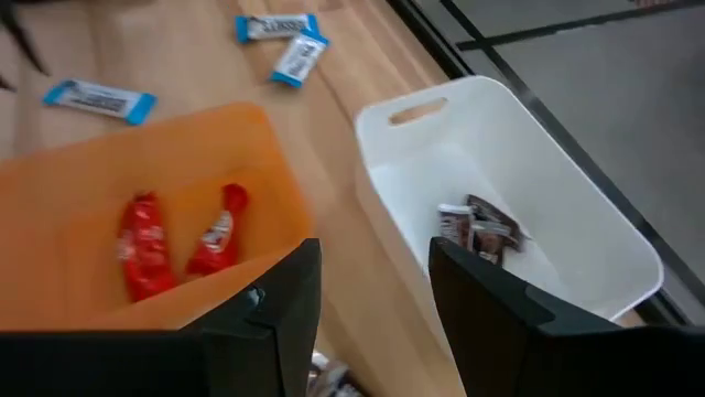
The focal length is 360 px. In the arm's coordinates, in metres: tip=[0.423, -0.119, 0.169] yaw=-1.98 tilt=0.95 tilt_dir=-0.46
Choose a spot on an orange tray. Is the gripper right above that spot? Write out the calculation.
Orange tray: pixel (69, 185)
Where the gripper would land: (348, 355)
Gap right in the image ≈ -0.204 m
Gap up in the image ≈ 0.100 m
Image right, in the arm's axes = (cos(yaw), sin(yaw)) = (cos(-1.98), sin(-1.98)) = (-0.398, -0.917)
Image up, in the arm's axes = (-sin(yaw), cos(yaw)) = (0.917, -0.398)
Move = gap right · image right + gap up · image up = -0.204 · (-0.398, -0.917) + 0.100 · (0.917, -0.398) = (0.173, 0.147) m
Goal = tip + move = (0.423, -0.119) + (0.173, 0.147) = (0.596, 0.028) m
Distance to move = √(0.173² + 0.147²) = 0.227 m
Lined up (within 0.02 m)? 0.227 ≥ 0.02, so no
